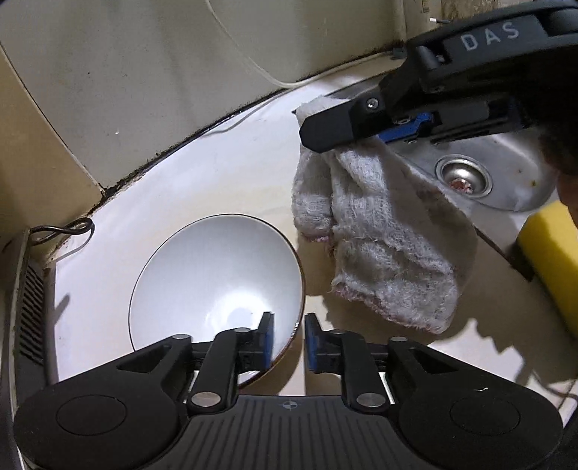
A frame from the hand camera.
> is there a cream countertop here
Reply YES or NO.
YES.
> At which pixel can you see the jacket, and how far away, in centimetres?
I don't see any jacket in this image.
